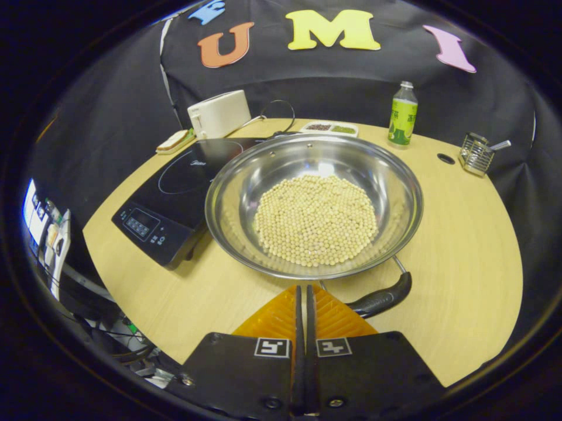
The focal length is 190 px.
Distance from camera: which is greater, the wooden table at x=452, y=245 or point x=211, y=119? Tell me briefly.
Point x=211, y=119, it's more distant.
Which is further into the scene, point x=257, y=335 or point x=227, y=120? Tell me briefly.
Point x=227, y=120 is the farther one.
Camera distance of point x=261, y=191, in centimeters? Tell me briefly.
Roughly 29.8 centimetres.
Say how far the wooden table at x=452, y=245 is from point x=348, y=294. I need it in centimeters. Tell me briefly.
Straight line: 18.8 centimetres.
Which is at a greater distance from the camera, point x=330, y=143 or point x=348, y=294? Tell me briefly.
Point x=330, y=143 is deeper.
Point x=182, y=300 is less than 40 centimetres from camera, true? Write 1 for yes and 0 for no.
1
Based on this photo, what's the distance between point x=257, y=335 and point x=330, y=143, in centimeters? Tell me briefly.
Best guess: 30.8 centimetres.
